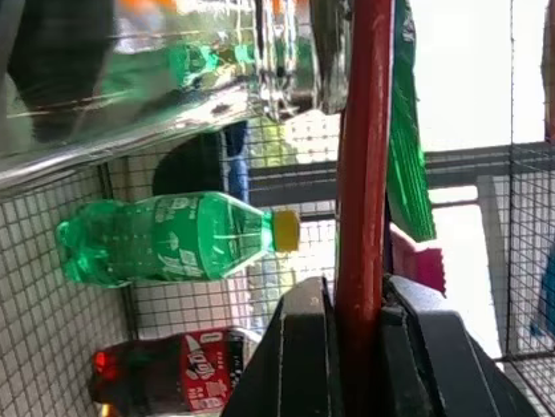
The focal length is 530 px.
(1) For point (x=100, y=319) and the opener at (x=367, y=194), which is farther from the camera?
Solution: point (x=100, y=319)
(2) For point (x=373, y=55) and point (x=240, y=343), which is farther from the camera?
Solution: point (x=240, y=343)
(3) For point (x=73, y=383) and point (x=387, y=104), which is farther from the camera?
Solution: point (x=73, y=383)
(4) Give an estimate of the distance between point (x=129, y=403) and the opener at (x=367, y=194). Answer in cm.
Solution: 34.8
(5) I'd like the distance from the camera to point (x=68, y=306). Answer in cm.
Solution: 35.4
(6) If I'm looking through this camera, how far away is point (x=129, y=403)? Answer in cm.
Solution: 37.3
